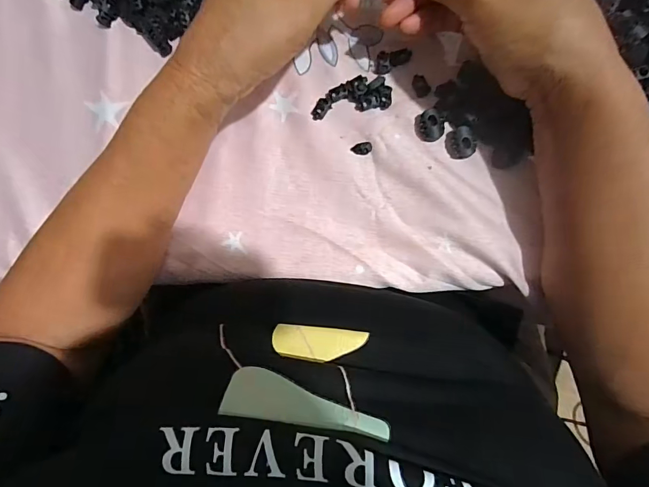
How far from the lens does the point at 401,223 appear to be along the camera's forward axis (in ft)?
0.982

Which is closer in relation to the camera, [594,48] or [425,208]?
[594,48]

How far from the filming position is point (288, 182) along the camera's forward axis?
0.311 m

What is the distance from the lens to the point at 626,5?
0.275 metres

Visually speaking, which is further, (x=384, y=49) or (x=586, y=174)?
(x=384, y=49)

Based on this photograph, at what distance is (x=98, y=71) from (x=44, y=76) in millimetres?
46

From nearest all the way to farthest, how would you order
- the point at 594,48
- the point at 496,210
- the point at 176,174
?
1. the point at 594,48
2. the point at 176,174
3. the point at 496,210

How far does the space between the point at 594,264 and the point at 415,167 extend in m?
0.127

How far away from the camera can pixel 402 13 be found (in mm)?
266

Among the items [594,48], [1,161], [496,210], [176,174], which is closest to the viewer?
[594,48]

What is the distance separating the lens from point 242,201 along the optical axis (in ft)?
1.025

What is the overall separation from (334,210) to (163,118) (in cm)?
13.3

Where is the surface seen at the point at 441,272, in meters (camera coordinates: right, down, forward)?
(0.085, 0.021, 0.299)

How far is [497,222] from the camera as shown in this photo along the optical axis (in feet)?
0.966

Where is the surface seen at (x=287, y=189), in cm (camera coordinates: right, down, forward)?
(-2.9, -4.1, 31.1)

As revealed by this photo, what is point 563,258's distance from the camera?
0.872 ft

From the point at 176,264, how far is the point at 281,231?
0.085 m

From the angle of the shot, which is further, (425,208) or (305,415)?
(425,208)

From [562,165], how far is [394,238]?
0.371 ft

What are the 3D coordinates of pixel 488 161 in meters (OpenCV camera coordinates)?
(0.119, -0.060, 0.301)

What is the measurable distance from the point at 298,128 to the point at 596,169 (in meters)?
0.195

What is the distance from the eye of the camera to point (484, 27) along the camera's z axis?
0.758 ft

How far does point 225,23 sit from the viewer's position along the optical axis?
217mm
